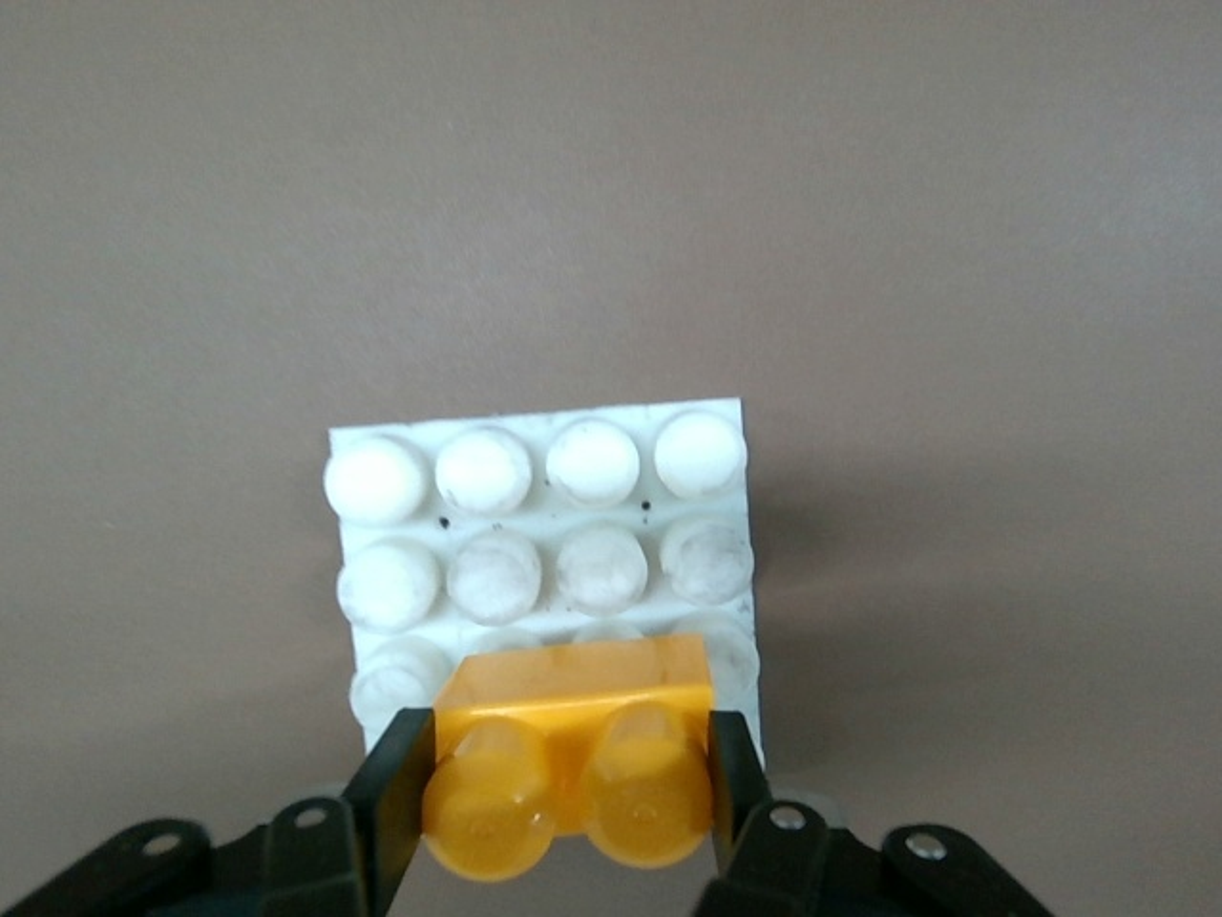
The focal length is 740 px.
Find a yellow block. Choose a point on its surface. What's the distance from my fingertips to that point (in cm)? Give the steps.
Where the fingertips would meet: pixel (570, 746), depth ≈ 16.4 cm
Yellow block: pixel (583, 736), depth ≈ 15.3 cm
Forward = object depth - fingertip depth = 15.3 - 16.4 = -1.1 cm
Right of the fingertips ≈ 0.3 cm
Down from the fingertips ≈ -0.7 cm
Distance = √(forward² + right² + down²) = √((-1.1)² + 0.3² + (-0.7)²) = 1.3 cm
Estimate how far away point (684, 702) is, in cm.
15.6
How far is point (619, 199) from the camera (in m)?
0.230
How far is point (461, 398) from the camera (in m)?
0.234
